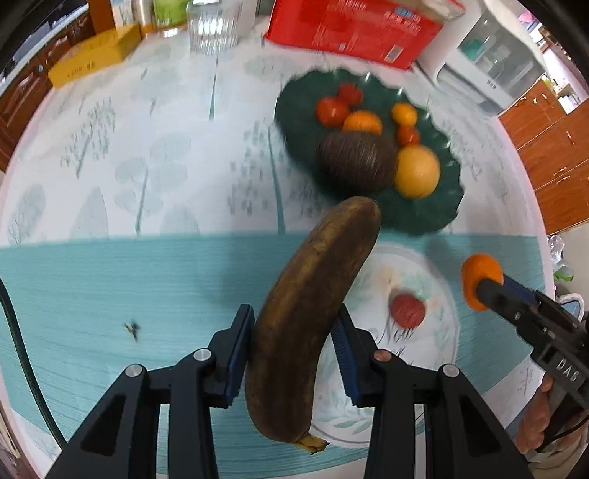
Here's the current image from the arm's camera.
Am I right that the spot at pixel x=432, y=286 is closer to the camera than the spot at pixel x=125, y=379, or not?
No.
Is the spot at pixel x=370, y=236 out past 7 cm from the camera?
Yes.
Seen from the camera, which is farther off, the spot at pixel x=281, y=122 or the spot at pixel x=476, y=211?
The more distant is the spot at pixel x=476, y=211.
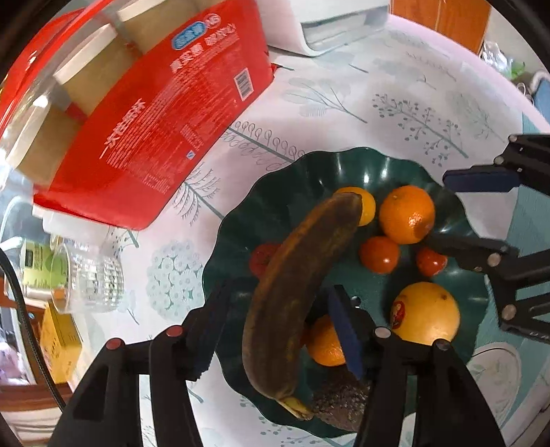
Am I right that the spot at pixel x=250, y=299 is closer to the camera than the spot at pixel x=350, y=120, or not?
Yes.
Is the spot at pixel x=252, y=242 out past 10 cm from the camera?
Yes.
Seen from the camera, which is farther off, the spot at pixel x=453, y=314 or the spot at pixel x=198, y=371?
The more distant is the spot at pixel x=453, y=314.
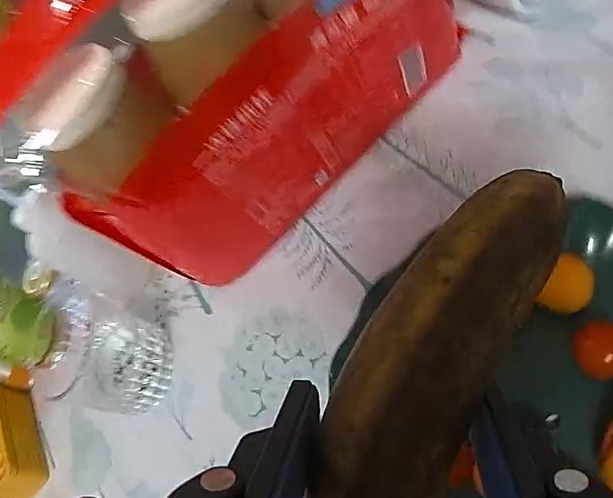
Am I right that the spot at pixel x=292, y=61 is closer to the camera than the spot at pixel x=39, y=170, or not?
No.
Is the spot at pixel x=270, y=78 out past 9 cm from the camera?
Yes.
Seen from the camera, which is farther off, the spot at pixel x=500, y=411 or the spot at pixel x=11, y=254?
The more distant is the spot at pixel x=11, y=254.
